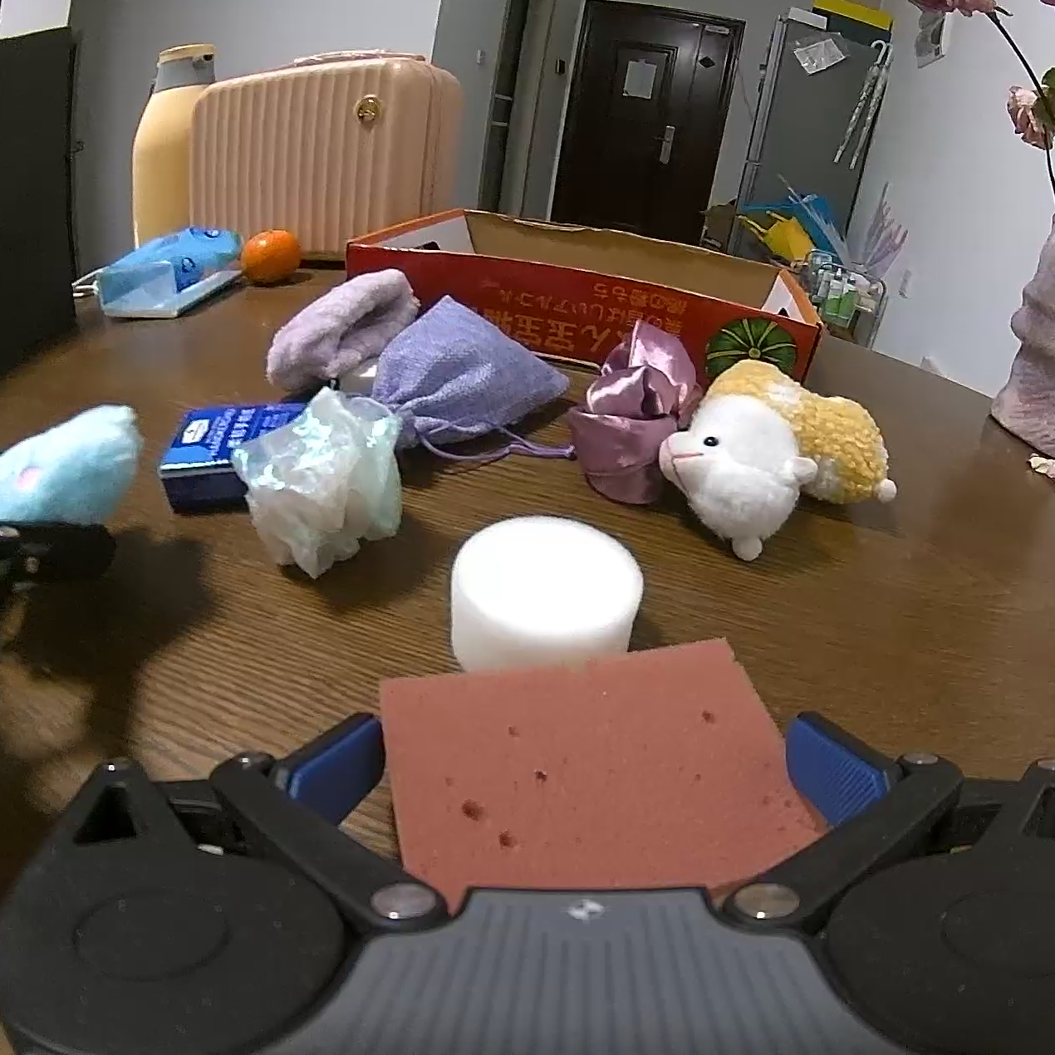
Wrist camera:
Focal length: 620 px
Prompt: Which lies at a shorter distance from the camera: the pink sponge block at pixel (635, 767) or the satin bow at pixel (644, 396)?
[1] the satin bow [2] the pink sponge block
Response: 2

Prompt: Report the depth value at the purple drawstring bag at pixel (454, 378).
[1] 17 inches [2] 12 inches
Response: 2

